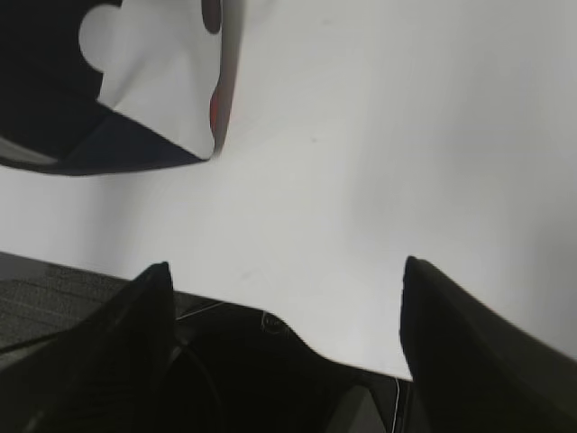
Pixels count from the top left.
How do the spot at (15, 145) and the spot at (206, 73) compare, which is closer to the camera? The spot at (15, 145)
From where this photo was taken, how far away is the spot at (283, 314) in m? Around 0.350 m
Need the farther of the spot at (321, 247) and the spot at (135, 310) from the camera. The spot at (321, 247)
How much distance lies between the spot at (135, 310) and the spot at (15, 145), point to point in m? Around 0.220 m
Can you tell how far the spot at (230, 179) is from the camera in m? Around 0.374 m
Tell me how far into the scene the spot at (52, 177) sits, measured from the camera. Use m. Around 0.428 m
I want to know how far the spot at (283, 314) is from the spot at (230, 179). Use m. Around 0.120 m
